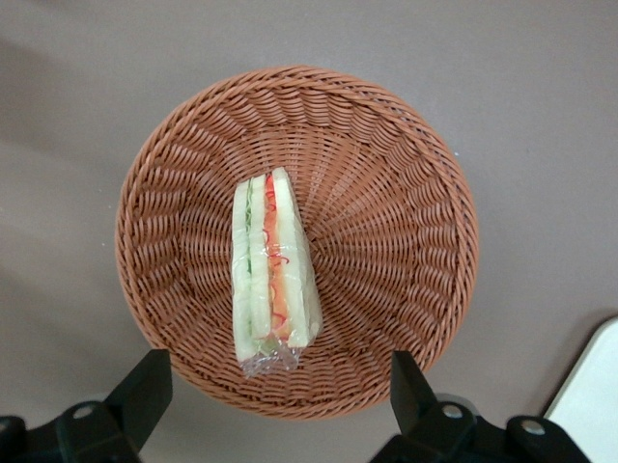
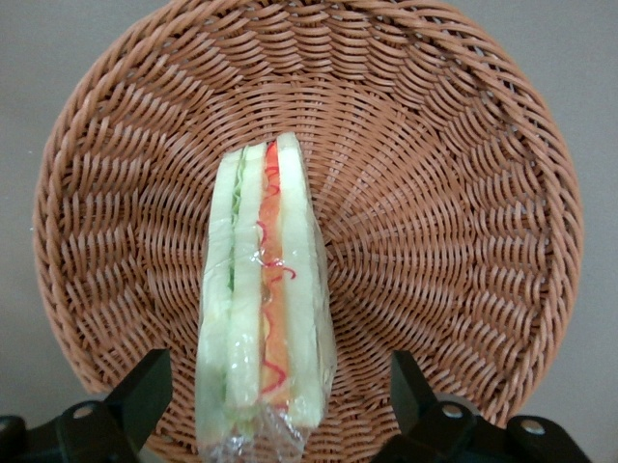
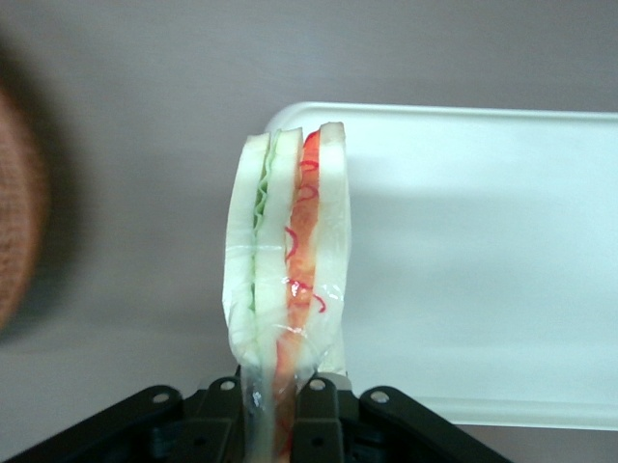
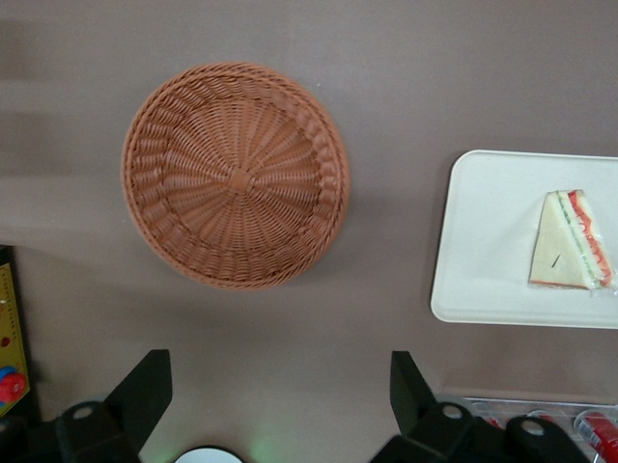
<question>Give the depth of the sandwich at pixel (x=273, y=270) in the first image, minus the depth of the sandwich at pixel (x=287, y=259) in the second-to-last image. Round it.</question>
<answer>13 centimetres</answer>
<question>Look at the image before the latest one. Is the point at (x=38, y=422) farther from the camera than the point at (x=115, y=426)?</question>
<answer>Yes</answer>
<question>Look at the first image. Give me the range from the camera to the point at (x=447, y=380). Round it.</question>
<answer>38 centimetres</answer>
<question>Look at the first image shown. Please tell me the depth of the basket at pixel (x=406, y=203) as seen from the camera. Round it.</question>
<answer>33 centimetres</answer>
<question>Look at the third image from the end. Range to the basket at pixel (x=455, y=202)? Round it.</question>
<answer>23 centimetres</answer>
